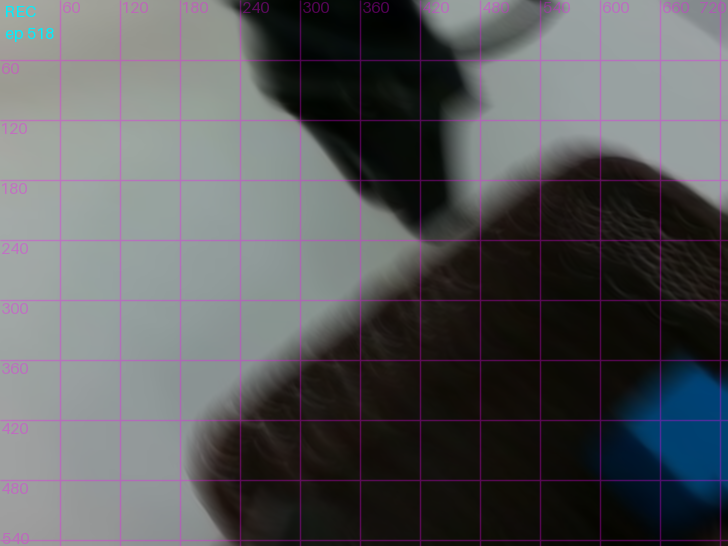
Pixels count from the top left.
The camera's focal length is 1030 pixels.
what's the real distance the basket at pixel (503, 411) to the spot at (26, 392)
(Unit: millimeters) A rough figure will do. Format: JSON {"estimate_mm": 240}
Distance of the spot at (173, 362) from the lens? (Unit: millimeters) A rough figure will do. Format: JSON {"estimate_mm": 533}
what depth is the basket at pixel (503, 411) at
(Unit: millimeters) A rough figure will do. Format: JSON {"estimate_mm": 523}
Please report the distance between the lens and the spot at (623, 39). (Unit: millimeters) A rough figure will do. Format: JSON {"estimate_mm": 717}
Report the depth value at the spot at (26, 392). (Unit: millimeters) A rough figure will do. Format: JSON {"estimate_mm": 514}
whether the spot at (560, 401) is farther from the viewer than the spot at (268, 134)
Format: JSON {"estimate": false}
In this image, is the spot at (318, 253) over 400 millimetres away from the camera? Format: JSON {"estimate": true}
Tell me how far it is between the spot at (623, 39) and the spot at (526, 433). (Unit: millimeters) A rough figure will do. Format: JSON {"estimate_mm": 324}
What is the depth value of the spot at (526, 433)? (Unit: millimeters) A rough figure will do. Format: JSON {"estimate_mm": 517}
